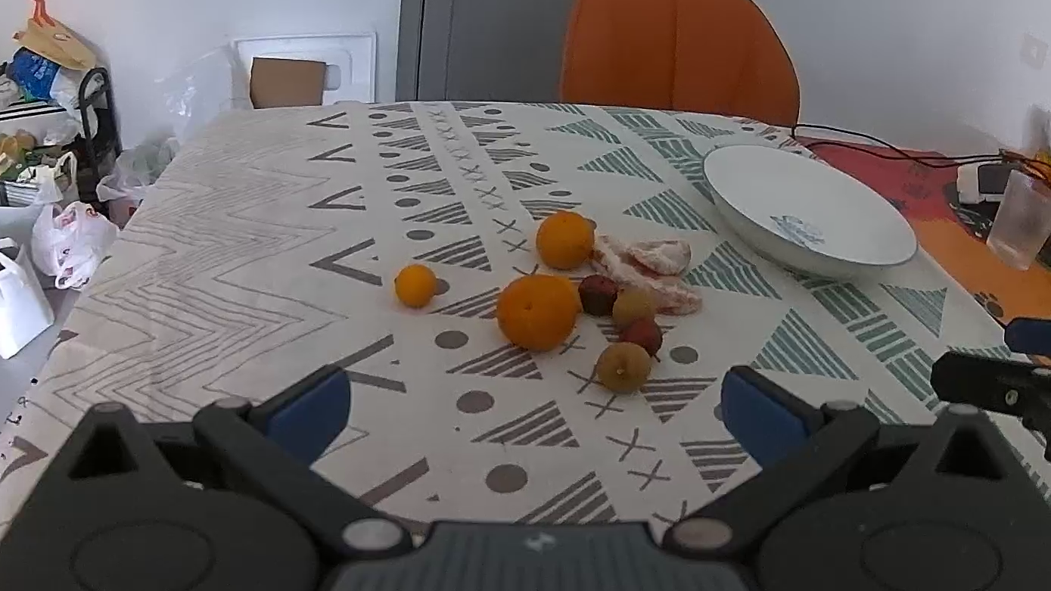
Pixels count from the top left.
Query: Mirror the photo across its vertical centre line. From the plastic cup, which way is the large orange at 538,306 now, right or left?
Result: right
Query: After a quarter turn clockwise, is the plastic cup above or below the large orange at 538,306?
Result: below
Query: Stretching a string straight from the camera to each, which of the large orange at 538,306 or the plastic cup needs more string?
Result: the plastic cup
